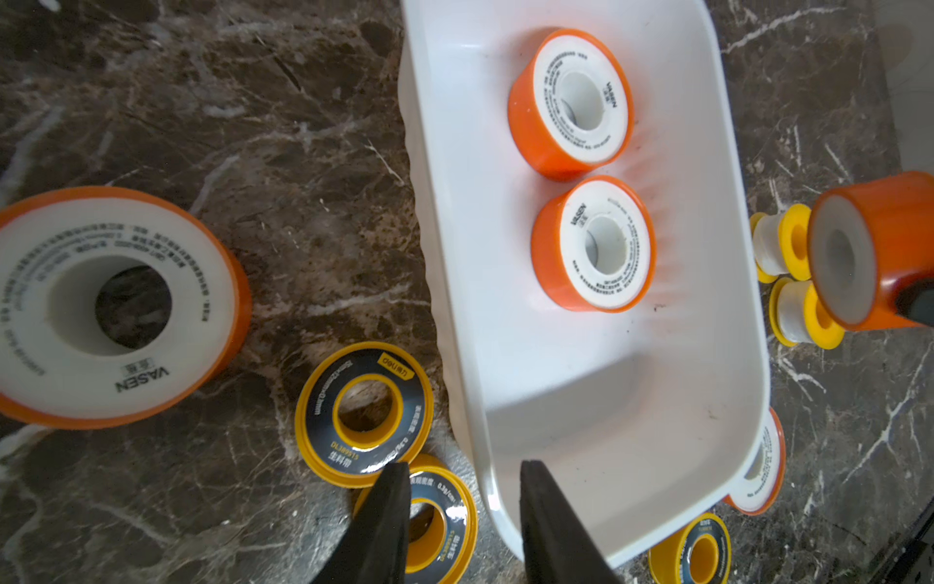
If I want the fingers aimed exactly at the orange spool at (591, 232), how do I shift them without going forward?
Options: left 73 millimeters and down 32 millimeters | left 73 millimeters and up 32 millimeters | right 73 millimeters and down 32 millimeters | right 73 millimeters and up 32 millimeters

right 73 millimeters and up 32 millimeters

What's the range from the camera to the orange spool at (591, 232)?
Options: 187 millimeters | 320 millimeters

187 millimeters

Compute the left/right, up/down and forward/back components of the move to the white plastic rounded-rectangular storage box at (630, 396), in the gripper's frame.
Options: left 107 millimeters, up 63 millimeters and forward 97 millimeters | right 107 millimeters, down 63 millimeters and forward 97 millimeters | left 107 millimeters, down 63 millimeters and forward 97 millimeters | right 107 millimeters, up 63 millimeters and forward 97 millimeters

right 107 millimeters, down 63 millimeters and forward 97 millimeters

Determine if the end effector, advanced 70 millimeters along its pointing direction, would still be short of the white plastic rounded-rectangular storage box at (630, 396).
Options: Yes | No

Yes

